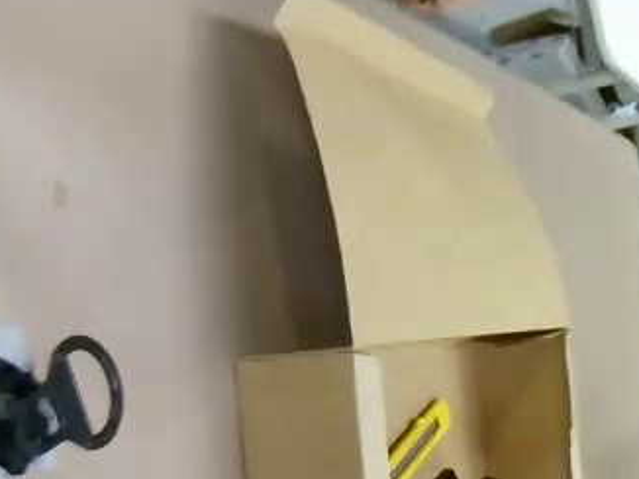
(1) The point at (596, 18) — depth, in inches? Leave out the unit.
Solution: 36.4
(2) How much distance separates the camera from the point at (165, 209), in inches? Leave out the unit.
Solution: 14.2
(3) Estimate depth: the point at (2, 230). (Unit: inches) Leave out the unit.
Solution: 11.7
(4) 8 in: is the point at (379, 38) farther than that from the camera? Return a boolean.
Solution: true
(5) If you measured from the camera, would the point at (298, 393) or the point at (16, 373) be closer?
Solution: point at (16, 373)
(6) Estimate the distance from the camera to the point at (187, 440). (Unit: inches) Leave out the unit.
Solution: 13.5
